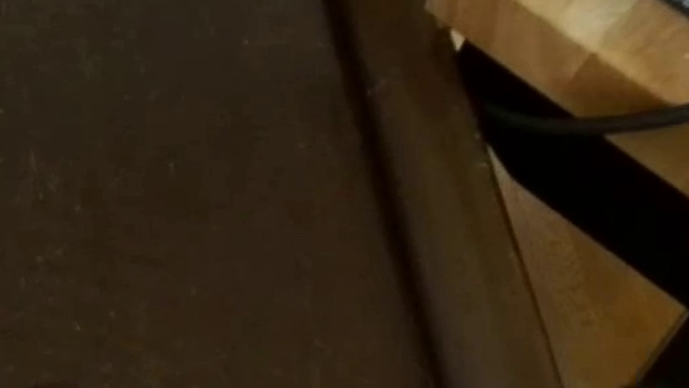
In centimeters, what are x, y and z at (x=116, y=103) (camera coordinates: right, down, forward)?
(-8.9, -3.6, 38.2)

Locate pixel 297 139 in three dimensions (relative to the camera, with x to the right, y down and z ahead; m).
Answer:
(-0.019, -0.021, 0.392)

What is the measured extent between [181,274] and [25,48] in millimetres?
116

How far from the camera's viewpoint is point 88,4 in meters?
0.402

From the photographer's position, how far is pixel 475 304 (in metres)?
0.355

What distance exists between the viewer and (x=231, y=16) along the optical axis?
0.415 meters

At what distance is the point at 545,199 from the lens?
41.9cm

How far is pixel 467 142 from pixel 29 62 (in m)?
0.171

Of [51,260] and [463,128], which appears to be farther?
[463,128]

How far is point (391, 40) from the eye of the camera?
1.321 ft

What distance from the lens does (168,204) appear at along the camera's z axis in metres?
0.366

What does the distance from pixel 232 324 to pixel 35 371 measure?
72 millimetres

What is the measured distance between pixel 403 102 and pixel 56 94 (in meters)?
0.134

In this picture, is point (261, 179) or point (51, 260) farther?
point (261, 179)

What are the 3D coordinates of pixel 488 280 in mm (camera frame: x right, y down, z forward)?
(49, 31, 356)

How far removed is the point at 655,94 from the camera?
0.345 metres

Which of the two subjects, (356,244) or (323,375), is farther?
(356,244)

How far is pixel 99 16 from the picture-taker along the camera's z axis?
15.76 inches

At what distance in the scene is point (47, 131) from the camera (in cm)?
36.9

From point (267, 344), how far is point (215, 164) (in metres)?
0.076

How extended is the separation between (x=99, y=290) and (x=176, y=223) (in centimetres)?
4.0
